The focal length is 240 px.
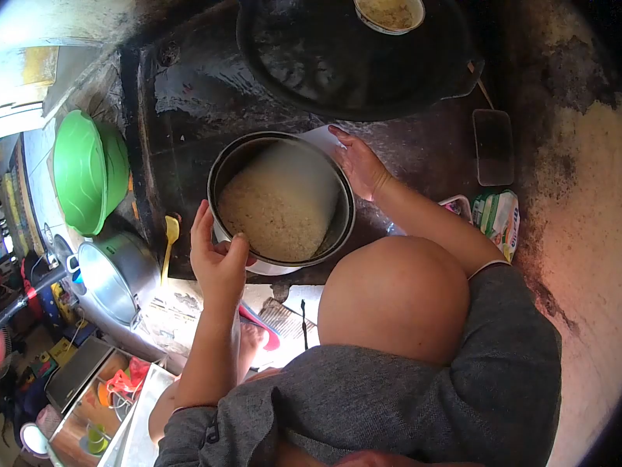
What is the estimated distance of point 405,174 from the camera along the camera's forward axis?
51.8 cm

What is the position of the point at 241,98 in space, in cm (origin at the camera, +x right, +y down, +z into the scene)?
(-16.5, -33.7, 50.8)

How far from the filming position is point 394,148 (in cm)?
50.0

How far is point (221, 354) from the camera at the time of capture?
259mm

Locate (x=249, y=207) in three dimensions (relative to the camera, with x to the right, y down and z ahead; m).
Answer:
(-0.112, -0.047, 0.428)

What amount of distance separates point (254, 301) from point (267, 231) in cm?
29.2

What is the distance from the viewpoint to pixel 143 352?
3.301 ft

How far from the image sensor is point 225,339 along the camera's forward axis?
0.261 meters

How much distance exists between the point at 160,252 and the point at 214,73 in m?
0.573

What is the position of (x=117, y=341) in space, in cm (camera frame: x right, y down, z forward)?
(-125.4, 71.2, 106.7)

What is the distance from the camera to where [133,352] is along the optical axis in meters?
1.053

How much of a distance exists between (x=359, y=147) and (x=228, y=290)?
268 millimetres

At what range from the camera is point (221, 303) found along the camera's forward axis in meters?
0.255

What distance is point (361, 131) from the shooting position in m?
0.495

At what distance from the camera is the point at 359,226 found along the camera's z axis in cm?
57.2

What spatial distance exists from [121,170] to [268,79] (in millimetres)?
479

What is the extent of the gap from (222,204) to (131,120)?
49.3 centimetres

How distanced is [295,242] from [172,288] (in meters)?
0.512
